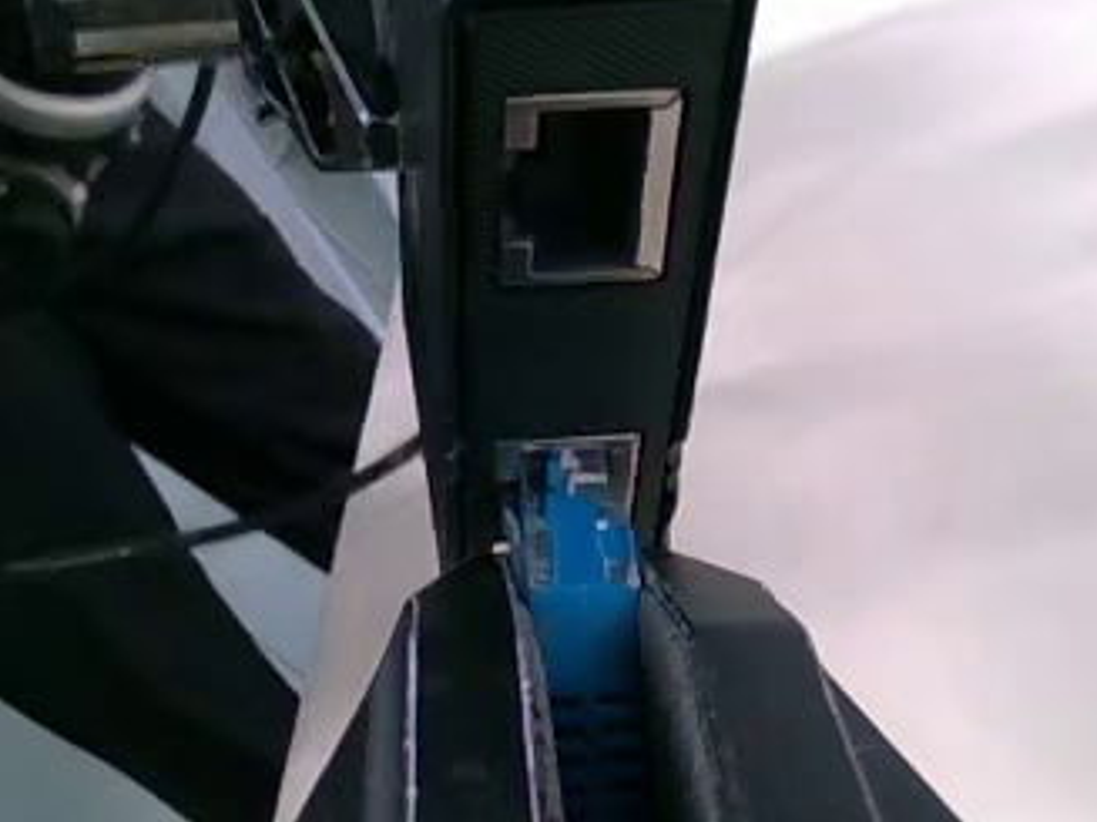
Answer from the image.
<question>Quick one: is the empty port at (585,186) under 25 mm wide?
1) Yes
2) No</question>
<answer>1)</answer>
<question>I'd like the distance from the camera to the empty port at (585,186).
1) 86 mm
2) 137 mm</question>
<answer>1)</answer>
